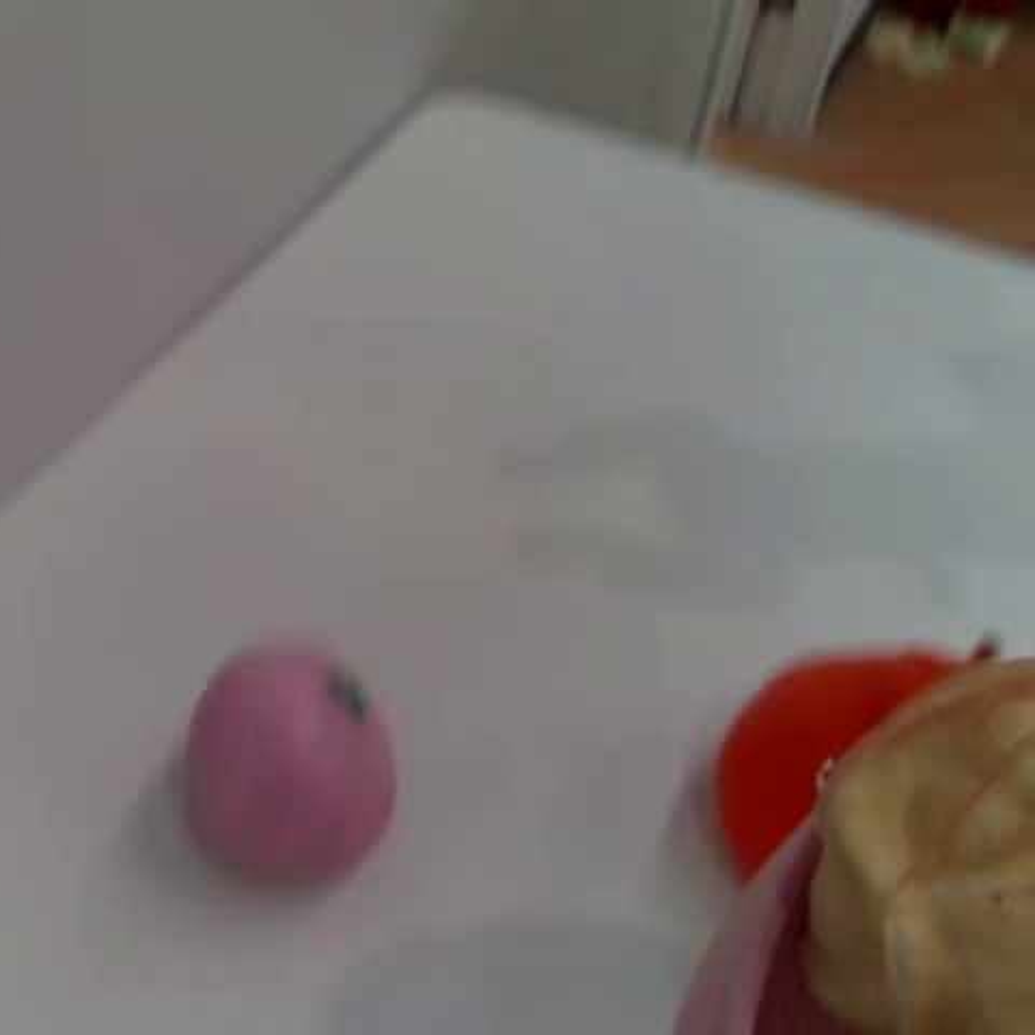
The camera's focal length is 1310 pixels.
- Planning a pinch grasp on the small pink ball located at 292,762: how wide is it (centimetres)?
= 6.1
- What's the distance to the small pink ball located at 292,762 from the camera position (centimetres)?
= 35.4
